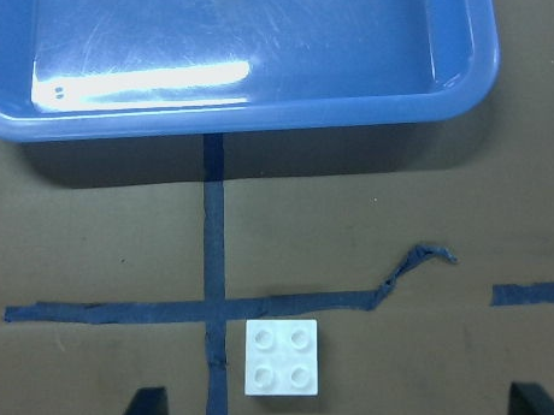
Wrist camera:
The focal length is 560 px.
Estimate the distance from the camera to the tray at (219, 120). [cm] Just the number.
25.9

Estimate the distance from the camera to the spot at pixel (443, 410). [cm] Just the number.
26.0

